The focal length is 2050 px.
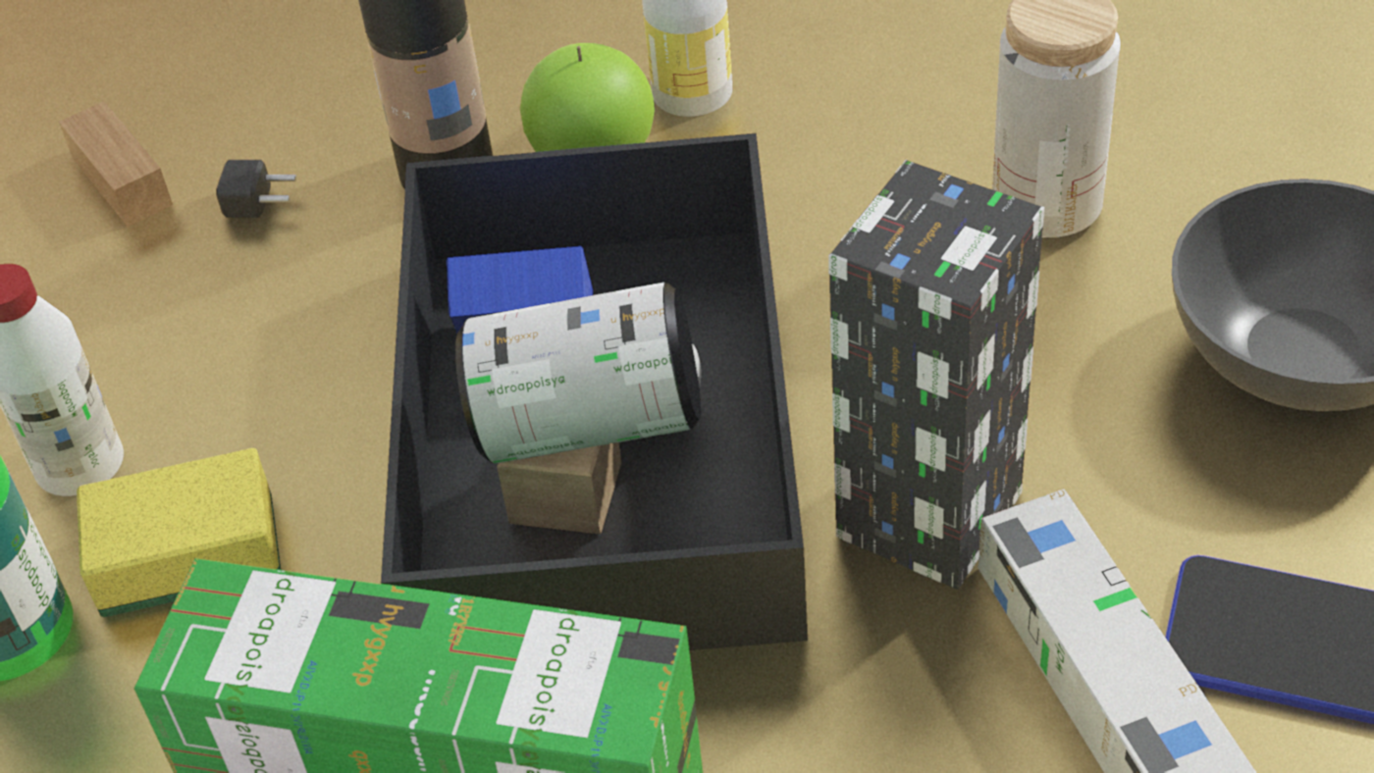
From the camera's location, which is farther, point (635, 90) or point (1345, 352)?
point (635, 90)

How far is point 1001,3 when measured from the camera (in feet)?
4.44

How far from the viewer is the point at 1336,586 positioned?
3.309 ft

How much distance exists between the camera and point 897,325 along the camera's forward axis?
0.92 metres

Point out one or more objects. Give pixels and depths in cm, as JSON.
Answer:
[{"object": "sponge", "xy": [172, 528], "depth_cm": 104.6}, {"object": "charger", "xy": [247, 188], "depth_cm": 124.2}]

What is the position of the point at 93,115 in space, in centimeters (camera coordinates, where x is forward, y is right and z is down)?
(129.1, -37.3, -17.1)

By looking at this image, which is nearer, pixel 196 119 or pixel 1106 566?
pixel 1106 566

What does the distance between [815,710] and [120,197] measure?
0.55 meters

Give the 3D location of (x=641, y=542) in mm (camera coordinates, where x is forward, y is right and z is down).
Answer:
(1064, -24, 81)

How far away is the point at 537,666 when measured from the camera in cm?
82.2

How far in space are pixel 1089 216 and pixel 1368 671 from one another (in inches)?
13.03

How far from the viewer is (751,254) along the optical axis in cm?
120.4

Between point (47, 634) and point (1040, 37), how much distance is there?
0.60 m

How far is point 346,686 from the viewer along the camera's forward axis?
0.82 meters

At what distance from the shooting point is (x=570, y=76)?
3.989ft

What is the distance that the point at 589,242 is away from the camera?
3.990 ft

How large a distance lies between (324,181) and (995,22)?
0.45 m
